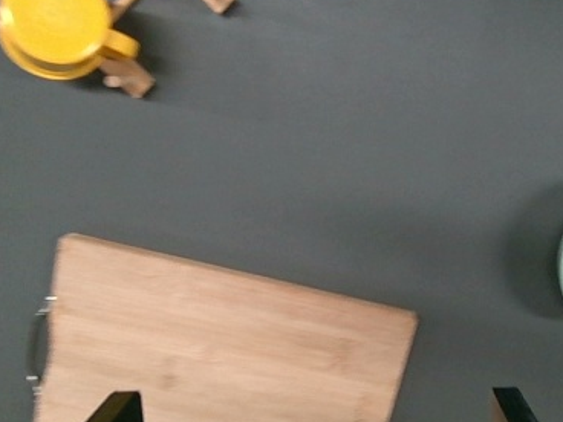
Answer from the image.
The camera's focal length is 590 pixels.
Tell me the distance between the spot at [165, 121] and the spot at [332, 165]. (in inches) 6.0 inches
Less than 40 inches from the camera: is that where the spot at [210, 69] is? yes
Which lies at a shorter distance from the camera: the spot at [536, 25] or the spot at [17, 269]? the spot at [536, 25]
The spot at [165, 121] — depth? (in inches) 21.2 inches
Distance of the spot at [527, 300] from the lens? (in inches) 21.1 inches
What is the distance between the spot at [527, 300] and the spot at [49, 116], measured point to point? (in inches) 18.3 inches
